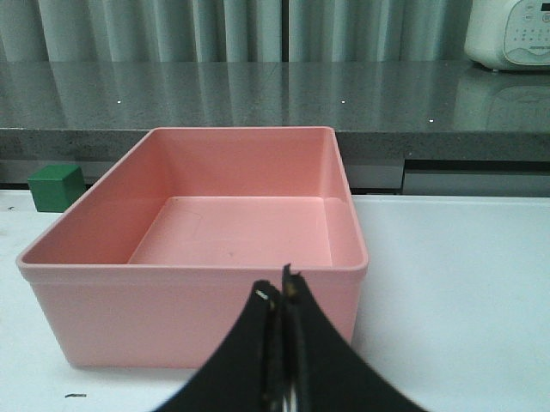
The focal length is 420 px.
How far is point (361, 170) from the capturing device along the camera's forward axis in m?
0.596

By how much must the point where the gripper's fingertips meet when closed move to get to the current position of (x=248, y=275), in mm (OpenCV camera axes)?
(-19, 20, 161)

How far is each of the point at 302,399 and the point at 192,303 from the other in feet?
0.791

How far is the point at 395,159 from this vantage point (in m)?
0.581

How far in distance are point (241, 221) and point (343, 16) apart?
0.766 m

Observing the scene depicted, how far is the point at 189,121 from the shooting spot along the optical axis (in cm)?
61.5

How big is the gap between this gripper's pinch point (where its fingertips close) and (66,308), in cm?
24.0

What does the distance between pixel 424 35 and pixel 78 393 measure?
112.3 cm

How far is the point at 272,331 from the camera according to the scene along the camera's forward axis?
0.087m

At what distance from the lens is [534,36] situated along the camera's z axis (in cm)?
83.6

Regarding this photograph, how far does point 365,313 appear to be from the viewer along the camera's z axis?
382 mm

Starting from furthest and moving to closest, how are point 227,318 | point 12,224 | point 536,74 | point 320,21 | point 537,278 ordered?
1. point 320,21
2. point 536,74
3. point 12,224
4. point 537,278
5. point 227,318

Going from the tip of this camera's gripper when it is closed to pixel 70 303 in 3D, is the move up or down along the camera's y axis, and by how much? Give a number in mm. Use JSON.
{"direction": "down", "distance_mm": 43}

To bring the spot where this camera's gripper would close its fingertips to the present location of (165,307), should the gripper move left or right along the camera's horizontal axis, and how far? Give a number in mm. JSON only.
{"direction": "left", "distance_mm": 77}

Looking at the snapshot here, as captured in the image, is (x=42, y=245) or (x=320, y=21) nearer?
(x=42, y=245)

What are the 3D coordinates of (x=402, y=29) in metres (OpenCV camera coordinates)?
(0.342, -0.437, 1.119)

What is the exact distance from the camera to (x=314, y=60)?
1159 millimetres

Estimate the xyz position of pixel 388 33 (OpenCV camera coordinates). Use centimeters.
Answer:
(29.9, -41.6, 109.3)

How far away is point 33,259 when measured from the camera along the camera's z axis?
0.998 feet

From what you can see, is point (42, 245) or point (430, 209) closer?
point (42, 245)

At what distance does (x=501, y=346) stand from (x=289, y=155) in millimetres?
323

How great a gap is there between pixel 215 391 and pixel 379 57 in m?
1.162

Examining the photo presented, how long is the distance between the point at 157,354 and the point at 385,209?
0.351 m

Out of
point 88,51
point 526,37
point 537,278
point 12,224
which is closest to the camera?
point 537,278

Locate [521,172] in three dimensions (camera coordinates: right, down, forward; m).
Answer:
(0.336, -0.032, 0.576)

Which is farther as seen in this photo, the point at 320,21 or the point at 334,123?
the point at 320,21

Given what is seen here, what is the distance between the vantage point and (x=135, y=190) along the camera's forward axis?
0.484 m
